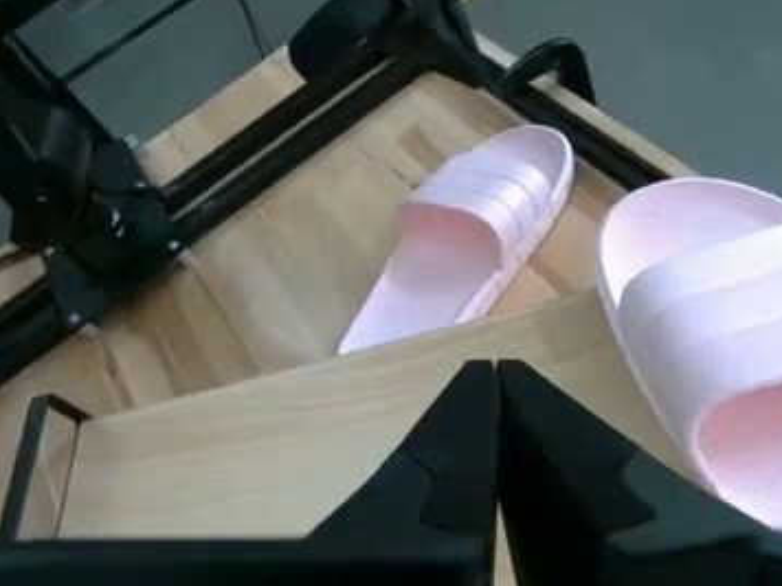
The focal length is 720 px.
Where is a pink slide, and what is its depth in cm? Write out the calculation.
Pixel: (479, 211)
Opposite edges: (403, 207), (507, 285)
Apparent size = sqrt((507 - 403)^2 + (285 - 207)^2) = 130 px
Physical size ≈ 9.8 cm
Depth = focal length * physical size / apparent size = 720 * 9.8 / 130 = 54.3 cm
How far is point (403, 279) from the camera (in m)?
0.546
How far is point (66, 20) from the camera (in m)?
3.183
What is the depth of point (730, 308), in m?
0.246
